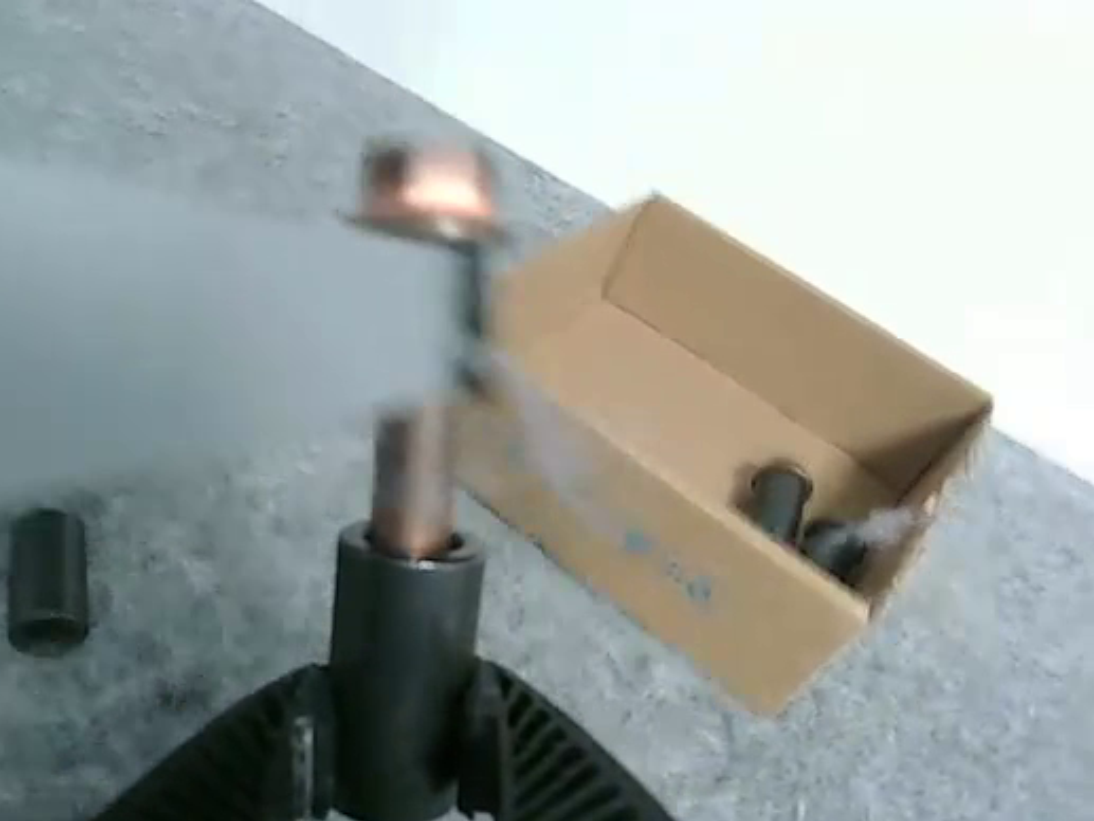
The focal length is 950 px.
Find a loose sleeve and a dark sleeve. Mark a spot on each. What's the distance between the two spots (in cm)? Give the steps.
Loose sleeve: pixel (47, 580), depth ≈ 22.8 cm
Dark sleeve: pixel (403, 646), depth ≈ 10.7 cm
Difference in the image plane ≈ 9.1 cm
Depth difference = 22.8 − 10.7 = 12.1 cm
Total distance = √(difference in the image plane² + depth difference²) = √(9.1² + 12.1²) = 15.1 cm
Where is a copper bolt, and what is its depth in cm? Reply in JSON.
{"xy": [415, 479], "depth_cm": 10.5}
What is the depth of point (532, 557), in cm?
29.5
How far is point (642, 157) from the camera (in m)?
0.464
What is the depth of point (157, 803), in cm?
9.1
